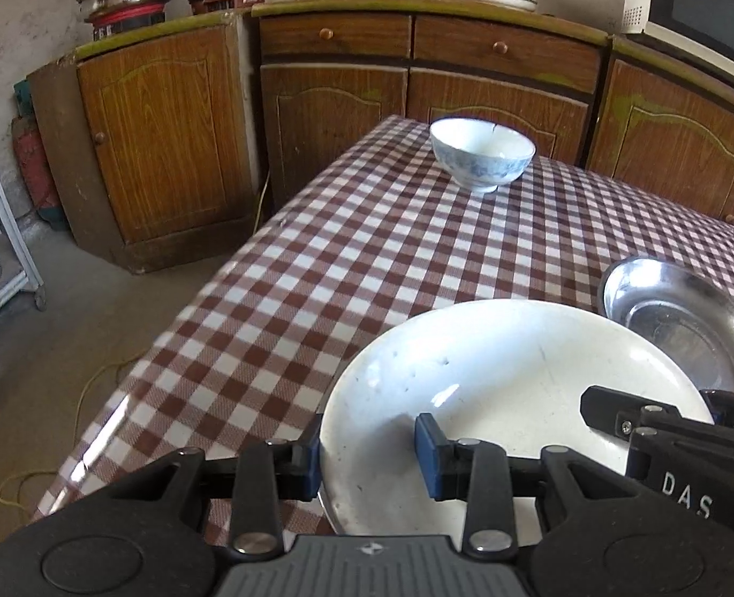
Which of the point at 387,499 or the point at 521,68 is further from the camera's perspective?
the point at 521,68

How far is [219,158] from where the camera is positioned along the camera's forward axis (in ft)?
3.077

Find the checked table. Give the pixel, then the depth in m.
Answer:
(354, 266), 0.343 m

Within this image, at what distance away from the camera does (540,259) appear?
365 millimetres

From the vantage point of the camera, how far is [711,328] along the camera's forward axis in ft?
0.945

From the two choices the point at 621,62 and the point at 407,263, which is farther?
the point at 621,62

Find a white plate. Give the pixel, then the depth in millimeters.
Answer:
[505,395], 174 millimeters

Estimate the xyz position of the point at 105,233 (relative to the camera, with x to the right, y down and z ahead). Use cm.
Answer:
(-78.6, -21.1, 100.0)

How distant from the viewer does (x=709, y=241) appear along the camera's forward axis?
0.426m

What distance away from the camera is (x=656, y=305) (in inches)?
12.44

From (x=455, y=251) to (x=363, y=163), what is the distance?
0.197 meters

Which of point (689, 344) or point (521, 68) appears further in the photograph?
point (521, 68)

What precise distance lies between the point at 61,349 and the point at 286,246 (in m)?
0.917

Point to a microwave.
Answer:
[720,21]

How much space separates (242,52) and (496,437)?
0.987 metres

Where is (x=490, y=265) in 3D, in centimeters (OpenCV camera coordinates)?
(11.3, -3.1, 35.5)

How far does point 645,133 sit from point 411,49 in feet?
1.600

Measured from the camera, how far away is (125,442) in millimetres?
204

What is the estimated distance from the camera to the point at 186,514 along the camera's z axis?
0.065m

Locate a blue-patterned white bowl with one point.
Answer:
(481,153)

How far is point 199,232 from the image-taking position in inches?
41.16
